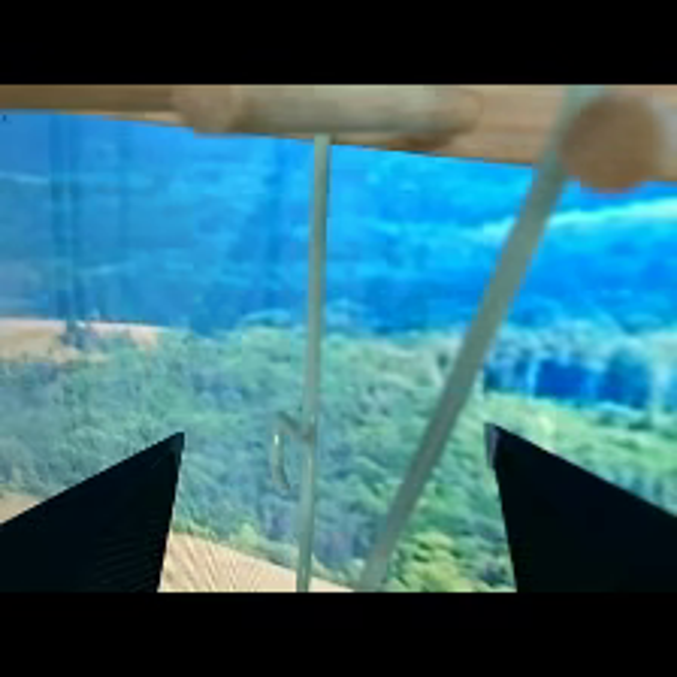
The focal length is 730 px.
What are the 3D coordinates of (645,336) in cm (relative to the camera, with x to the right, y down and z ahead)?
(7.3, -0.3, 16.1)

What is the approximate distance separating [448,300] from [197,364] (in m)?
0.086

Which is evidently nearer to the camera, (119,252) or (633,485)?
(633,485)

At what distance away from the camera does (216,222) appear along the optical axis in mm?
214

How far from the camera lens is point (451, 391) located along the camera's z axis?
0.187 m

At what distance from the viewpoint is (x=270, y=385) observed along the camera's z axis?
21.7 cm

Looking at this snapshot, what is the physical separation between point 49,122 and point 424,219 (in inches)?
5.34

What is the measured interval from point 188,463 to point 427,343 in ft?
0.316

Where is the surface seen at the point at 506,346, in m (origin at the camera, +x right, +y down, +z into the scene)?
(0.046, -0.001, 0.178)

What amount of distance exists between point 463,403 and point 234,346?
73 millimetres

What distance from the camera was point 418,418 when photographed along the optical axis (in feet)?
0.637

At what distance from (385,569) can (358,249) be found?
0.304ft

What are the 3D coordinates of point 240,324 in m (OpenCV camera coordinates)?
(-0.023, -0.008, 0.217)

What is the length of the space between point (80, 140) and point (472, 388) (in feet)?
0.486

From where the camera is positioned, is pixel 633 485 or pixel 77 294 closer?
pixel 633 485

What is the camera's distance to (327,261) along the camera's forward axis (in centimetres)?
19.7

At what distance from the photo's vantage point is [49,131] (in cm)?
24.0

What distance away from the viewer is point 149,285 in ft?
0.763

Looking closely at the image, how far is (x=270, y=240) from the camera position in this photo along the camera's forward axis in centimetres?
20.5

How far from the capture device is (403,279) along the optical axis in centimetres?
18.7
